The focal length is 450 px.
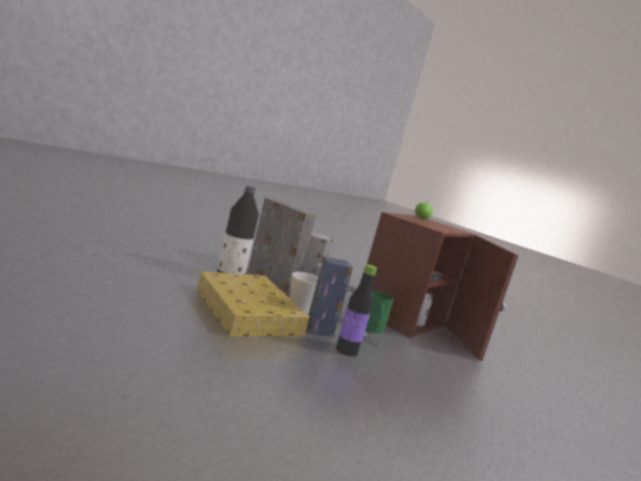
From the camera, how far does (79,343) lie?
893 mm

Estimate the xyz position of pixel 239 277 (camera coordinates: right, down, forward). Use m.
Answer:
(-0.237, 0.110, 1.338)

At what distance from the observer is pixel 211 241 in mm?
1877

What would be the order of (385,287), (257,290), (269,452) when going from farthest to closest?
(385,287) > (257,290) > (269,452)

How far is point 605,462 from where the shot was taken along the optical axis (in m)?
0.935

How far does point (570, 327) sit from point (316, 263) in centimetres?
128.5

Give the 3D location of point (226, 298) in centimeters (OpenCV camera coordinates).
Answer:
(-23.6, 14.8, 115.2)

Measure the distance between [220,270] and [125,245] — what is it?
0.378m

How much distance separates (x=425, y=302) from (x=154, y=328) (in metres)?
0.816

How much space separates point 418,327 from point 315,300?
0.424m

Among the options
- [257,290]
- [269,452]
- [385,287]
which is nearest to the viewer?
[269,452]

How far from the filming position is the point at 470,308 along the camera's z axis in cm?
142.1

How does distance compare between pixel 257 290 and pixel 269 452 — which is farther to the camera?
pixel 257 290

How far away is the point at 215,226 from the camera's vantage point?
7.022 ft

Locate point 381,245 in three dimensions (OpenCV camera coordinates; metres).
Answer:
(0.194, 0.018, 1.426)

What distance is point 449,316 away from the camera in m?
1.543

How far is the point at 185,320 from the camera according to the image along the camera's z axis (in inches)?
43.53

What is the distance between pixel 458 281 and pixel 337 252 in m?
0.841

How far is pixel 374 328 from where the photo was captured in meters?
1.324

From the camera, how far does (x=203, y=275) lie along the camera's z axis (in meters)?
1.283

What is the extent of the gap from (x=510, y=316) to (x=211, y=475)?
1.597m
